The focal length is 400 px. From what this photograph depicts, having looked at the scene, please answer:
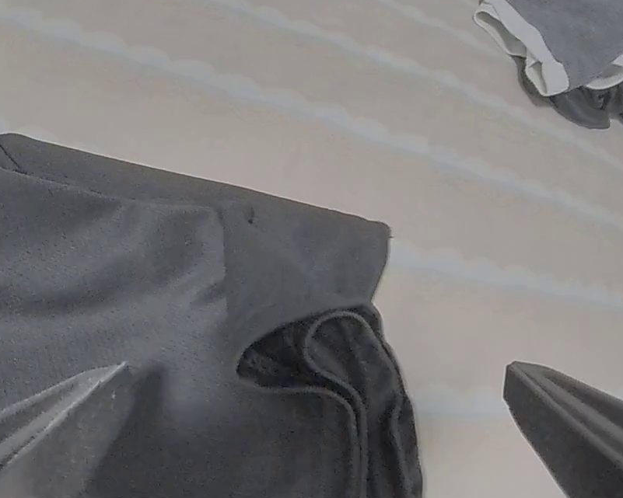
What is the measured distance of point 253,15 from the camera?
0.24 m

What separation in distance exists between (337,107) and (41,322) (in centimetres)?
19.6

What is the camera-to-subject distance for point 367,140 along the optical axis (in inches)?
9.41

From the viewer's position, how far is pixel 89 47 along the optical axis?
19.4cm

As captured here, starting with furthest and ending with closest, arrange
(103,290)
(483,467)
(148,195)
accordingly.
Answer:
1. (483,467)
2. (148,195)
3. (103,290)

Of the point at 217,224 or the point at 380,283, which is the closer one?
the point at 217,224

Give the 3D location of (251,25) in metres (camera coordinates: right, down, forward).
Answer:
(-0.041, -0.147, 0.241)

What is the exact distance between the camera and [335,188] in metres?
0.22

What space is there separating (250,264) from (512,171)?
0.711 feet

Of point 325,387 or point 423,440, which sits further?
point 423,440

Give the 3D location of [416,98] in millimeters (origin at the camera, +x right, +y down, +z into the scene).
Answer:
(75, -106, 269)

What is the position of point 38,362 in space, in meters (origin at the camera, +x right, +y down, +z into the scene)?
(-0.095, 0.043, 0.127)

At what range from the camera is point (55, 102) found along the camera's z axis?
17.8cm

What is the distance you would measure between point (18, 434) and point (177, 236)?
0.11 meters

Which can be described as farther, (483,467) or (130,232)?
(483,467)

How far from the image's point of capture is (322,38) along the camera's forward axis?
0.849ft

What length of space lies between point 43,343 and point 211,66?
0.17 metres

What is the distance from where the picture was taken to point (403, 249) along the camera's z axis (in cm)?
22.1

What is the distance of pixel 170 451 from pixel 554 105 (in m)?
0.41

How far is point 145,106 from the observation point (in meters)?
0.20

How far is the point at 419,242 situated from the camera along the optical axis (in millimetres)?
226

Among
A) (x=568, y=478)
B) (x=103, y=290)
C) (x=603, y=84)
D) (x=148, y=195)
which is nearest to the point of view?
(x=568, y=478)

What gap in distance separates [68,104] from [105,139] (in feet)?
0.10
